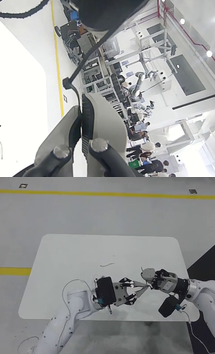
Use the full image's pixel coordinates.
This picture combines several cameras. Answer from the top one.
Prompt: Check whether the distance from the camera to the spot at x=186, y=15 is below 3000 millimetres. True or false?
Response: false

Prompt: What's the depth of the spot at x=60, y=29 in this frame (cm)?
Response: Seen from the camera, the spot at x=60, y=29 lies at a depth of 443.7 centimetres.

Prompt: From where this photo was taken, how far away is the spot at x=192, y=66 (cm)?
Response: Seen from the camera, the spot at x=192, y=66 lies at a depth of 649.7 centimetres.

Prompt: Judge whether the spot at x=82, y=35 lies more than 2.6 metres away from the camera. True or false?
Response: true

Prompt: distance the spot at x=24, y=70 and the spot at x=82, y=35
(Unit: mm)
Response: As the crow flies, the spot at x=24, y=70 to the spot at x=82, y=35 is 4050 millimetres.

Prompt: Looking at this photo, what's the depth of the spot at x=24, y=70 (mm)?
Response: The spot at x=24, y=70 lies at roughly 684 millimetres from the camera.

